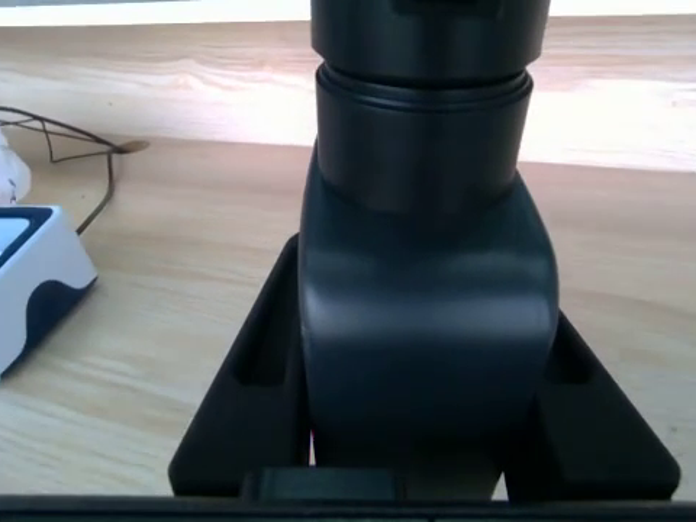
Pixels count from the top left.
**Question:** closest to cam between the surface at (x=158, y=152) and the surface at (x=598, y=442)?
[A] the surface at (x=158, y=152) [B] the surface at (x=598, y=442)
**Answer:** [B] the surface at (x=598, y=442)

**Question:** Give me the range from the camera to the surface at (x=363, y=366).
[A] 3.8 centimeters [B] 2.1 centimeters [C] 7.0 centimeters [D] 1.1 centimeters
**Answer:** [C] 7.0 centimeters

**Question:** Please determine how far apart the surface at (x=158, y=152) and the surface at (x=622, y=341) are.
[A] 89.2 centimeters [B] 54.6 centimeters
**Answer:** [B] 54.6 centimeters

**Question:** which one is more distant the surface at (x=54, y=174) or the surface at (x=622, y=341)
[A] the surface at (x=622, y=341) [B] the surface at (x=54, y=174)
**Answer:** [B] the surface at (x=54, y=174)

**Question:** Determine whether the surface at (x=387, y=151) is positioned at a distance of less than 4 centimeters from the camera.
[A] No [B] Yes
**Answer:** [A] No

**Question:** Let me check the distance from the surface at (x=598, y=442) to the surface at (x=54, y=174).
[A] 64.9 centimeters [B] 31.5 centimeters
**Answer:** [A] 64.9 centimeters

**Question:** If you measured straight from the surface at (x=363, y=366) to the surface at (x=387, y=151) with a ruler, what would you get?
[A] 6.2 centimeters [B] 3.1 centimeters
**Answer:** [B] 3.1 centimeters

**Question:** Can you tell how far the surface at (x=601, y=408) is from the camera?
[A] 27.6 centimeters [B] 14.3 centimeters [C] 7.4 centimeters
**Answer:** [C] 7.4 centimeters

